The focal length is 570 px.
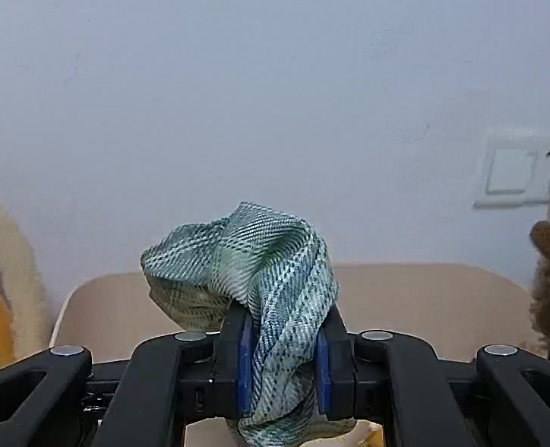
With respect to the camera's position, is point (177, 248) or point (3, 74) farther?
point (3, 74)

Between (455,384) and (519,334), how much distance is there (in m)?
0.31

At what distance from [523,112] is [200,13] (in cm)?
39.1

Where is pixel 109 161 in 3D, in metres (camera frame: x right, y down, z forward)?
(-0.131, -0.048, 0.434)

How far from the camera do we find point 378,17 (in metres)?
0.48

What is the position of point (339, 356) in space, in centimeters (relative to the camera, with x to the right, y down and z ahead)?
(1.3, 2.6, 11.0)

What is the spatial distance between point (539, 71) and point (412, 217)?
23.1 cm

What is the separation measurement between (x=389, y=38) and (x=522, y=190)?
277mm

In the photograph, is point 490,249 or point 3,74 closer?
point 3,74

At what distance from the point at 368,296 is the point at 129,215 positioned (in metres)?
0.20

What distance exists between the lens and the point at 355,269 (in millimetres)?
378

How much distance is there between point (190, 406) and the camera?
9.9 cm

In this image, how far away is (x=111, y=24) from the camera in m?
0.39

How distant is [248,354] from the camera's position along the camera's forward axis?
0.12 m

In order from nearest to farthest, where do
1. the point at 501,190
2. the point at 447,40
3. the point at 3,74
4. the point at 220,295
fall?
the point at 220,295 → the point at 3,74 → the point at 447,40 → the point at 501,190

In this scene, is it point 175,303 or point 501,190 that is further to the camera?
point 501,190

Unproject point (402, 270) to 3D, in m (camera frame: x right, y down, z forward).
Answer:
(0.088, 0.033, 0.386)

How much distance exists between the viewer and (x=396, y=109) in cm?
52.4

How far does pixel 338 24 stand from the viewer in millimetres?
466

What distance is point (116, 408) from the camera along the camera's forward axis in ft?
0.26

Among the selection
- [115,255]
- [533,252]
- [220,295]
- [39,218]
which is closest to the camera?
[220,295]

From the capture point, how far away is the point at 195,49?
427 mm

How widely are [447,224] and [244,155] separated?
0.26 m
